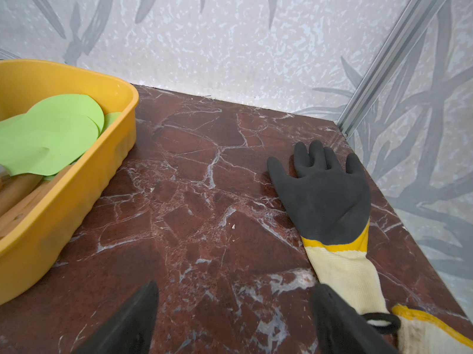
hand lateral shift for the yellow box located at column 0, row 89:
Left by 27cm
up/down move to align with the yellow box (tool frame):
Up by 7cm
the yellow box z distance from camera:
23cm
